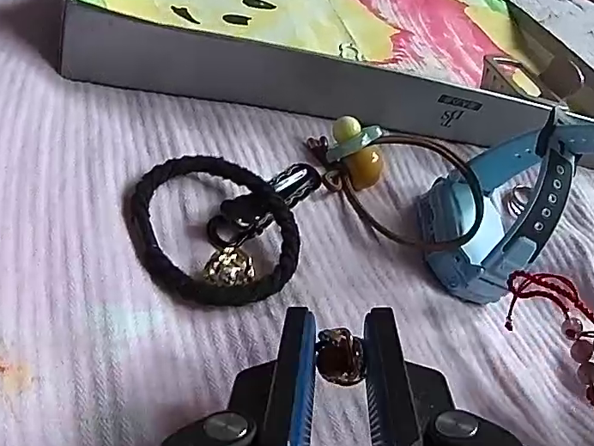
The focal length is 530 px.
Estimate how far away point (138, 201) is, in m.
0.154
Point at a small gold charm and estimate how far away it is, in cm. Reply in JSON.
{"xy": [228, 267], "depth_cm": 15.2}
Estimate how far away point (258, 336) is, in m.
0.140
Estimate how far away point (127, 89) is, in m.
0.209
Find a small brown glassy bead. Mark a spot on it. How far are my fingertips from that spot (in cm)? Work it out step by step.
Where the fingertips would meet: at (336, 329), depth ≈ 13.1 cm
Small brown glassy bead: at (342, 353), depth ≈ 11.2 cm
Forward = object depth - fingertip depth = 11.2 - 13.1 = -1.9 cm
Right of the fingertips ≈ 0.1 cm
Down from the fingertips ≈ 0.0 cm
Distance = √(forward² + right² + down²) = √((-1.9)² + 0.1² + 0.0²) = 1.9 cm
